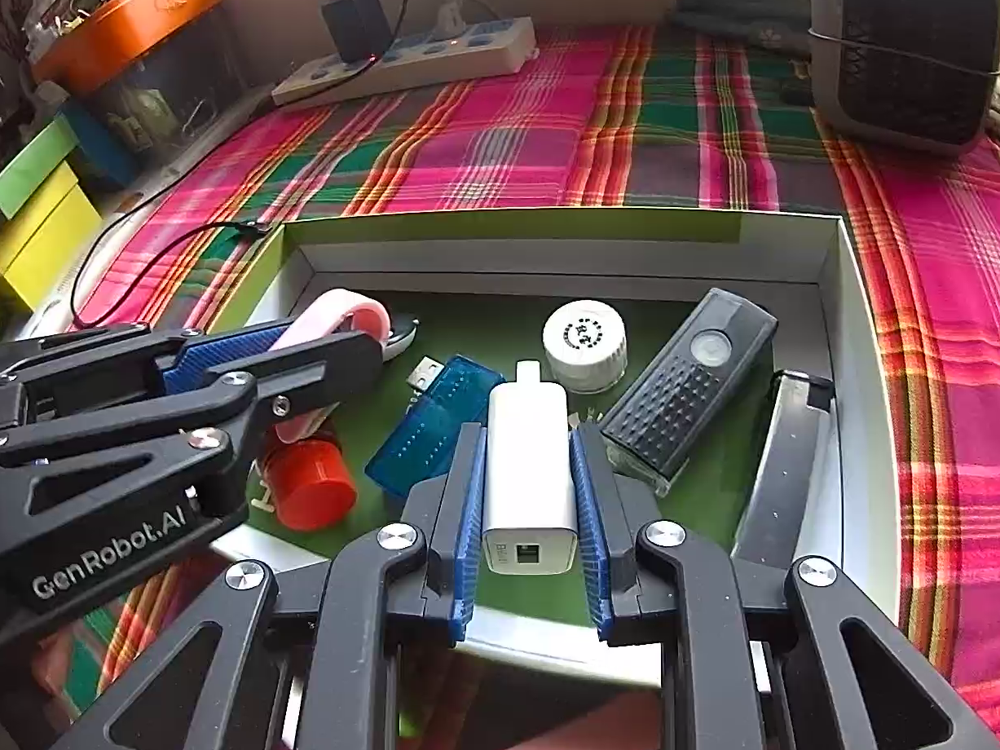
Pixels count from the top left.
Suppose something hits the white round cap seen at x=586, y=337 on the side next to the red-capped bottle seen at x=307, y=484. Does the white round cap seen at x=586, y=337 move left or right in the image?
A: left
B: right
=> B
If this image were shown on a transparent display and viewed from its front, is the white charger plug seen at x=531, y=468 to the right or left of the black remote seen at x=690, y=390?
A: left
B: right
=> A
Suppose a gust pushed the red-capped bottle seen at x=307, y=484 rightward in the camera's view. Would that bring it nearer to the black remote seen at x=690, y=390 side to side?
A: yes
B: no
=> A
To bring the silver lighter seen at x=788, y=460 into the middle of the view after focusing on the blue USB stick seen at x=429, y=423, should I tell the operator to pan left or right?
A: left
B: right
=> B
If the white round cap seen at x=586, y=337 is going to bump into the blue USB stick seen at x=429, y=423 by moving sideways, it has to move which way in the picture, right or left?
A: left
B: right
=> A
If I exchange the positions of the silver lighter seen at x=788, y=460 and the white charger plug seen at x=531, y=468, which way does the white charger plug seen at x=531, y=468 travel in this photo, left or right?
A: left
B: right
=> B
